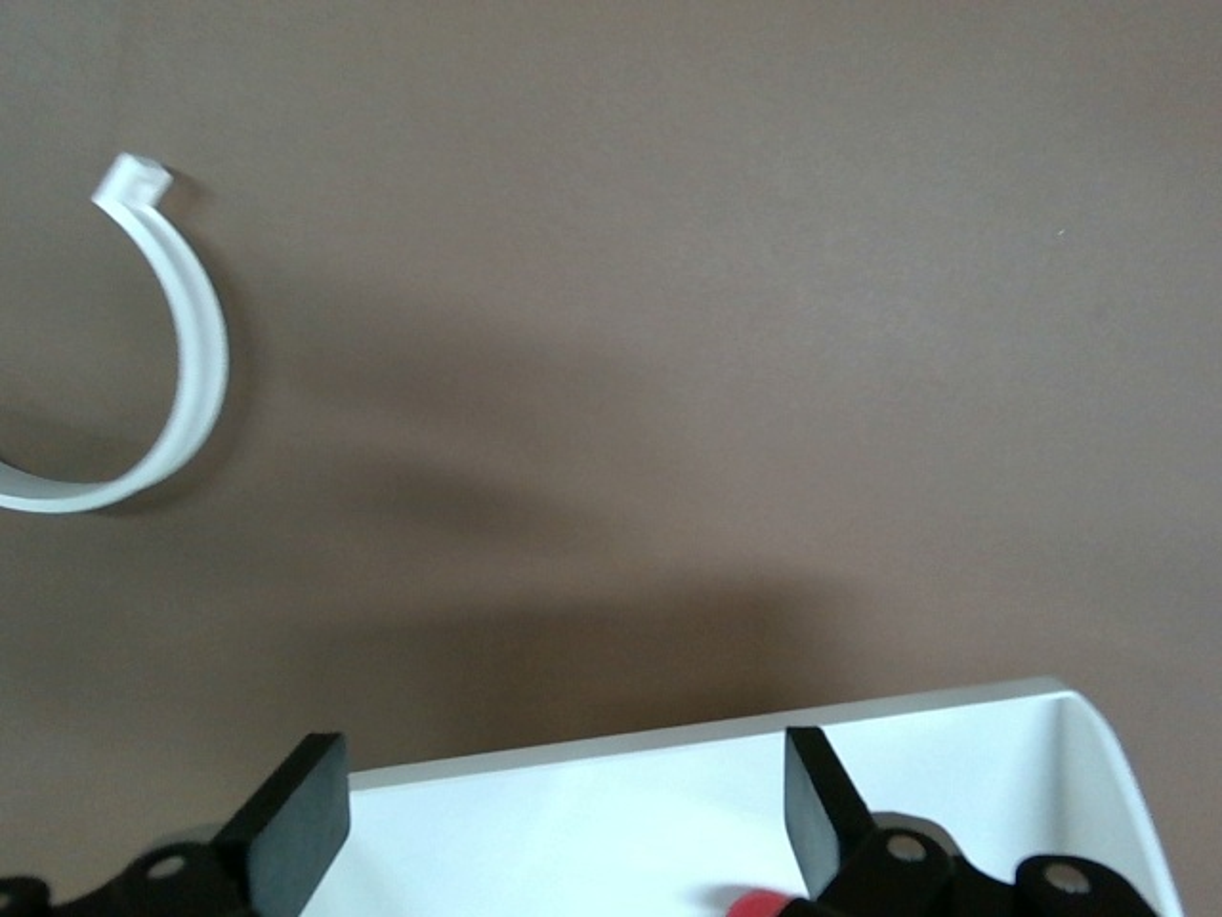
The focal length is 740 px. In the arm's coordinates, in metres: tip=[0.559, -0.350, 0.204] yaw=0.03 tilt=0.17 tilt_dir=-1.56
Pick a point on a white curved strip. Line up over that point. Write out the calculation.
White curved strip: at (134, 186)
Spot straight below the gripper: (596, 484)
Error right in the picture ≈ -0.195 m
Error up in the picture ≈ 0.143 m
Picture right, in the arm's axes = (cos(yaw), sin(yaw)) = (cos(0.03), sin(0.03)) = (1.000, 0.030)
Picture up, in the arm's axes = (-sin(yaw), cos(yaw)) = (-0.030, 1.000)
Move = error right * picture right + error up * picture up = -0.195 * (1.000, 0.030) + 0.143 * (-0.030, 1.000) = (-0.199, 0.137) m
Target = tip + move = (0.559, -0.350) + (-0.199, 0.137) = (0.360, -0.213) m
Length of the move = sqrt((-0.199)^2 + 0.137^2) = 0.242 m
Lined up already (within 0.02 m)? 0.242 >= 0.02, so no
